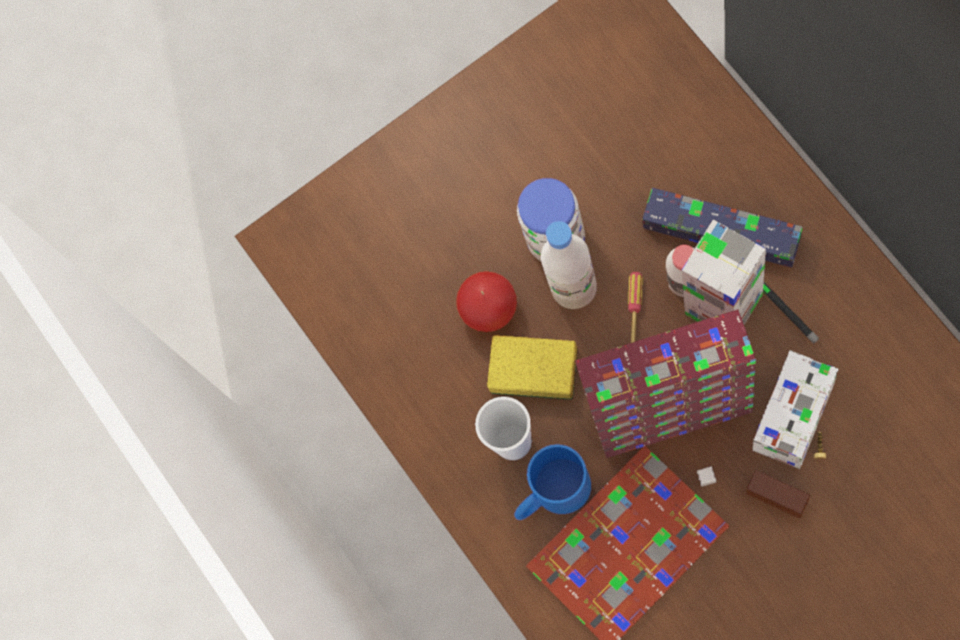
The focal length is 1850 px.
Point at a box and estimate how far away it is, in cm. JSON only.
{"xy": [794, 409], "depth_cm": 227.3}
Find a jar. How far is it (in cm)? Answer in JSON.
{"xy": [547, 210], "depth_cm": 231.2}
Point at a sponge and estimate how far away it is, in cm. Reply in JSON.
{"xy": [532, 367], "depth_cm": 236.9}
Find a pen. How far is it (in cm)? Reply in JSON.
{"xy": [790, 313], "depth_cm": 236.8}
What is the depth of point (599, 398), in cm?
208.8
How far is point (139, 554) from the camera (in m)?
3.08
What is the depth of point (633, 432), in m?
2.26
